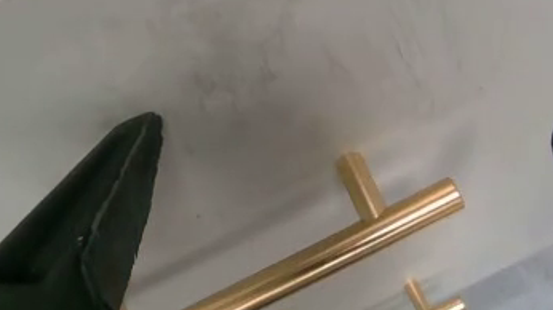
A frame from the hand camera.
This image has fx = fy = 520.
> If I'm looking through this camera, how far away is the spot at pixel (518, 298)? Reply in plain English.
Depth: 57.1 cm.
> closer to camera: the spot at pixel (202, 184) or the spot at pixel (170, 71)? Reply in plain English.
The spot at pixel (170, 71) is the nearer one.
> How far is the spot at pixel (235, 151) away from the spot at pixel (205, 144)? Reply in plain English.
approx 1.0 cm
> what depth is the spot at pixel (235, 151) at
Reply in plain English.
That's 15.6 cm.
